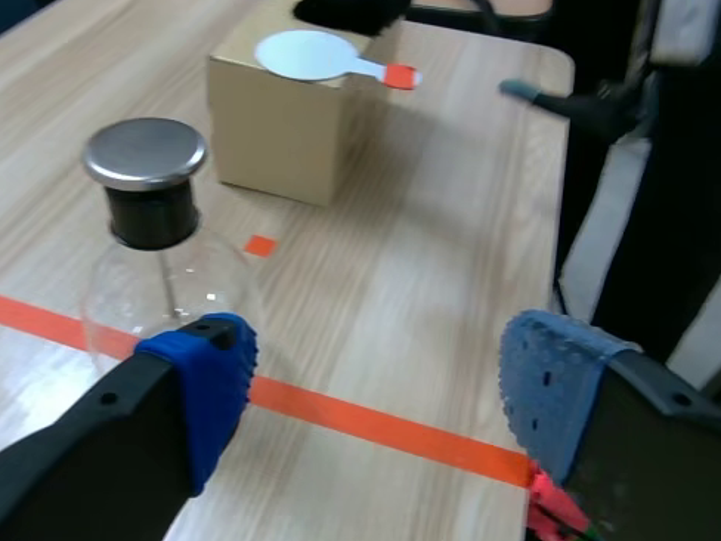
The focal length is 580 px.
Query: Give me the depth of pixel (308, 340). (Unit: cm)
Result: About 36.2 cm.
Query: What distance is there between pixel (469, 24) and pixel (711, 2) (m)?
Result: That's roughly 0.419 m.
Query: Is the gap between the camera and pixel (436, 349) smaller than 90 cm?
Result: yes
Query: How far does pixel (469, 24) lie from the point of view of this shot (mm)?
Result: Approximately 711 mm.
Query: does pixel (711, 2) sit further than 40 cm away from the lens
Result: no
